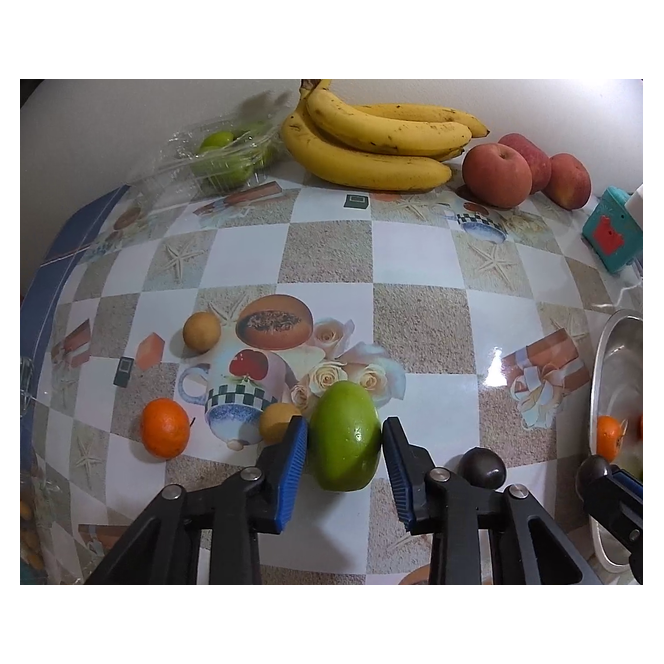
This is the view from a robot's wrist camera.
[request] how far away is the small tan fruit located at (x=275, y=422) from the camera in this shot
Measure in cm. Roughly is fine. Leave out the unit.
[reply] 13
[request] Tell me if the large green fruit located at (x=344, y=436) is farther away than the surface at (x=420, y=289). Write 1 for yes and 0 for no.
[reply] 0
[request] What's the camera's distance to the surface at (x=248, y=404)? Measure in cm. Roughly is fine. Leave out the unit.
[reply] 15
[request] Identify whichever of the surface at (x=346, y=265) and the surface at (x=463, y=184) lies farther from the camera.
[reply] surface at (x=463, y=184)
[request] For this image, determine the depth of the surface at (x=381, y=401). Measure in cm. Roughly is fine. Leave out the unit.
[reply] 15
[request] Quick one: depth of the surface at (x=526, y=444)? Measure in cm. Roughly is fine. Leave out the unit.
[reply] 13
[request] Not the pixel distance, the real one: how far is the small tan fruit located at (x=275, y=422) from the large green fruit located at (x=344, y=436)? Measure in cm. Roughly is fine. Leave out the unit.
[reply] 4
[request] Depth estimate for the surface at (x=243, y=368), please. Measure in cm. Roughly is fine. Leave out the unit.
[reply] 16
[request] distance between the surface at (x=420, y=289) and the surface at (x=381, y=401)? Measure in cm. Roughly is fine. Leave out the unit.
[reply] 8
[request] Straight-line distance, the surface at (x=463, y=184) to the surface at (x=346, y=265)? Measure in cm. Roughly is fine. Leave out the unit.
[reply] 18
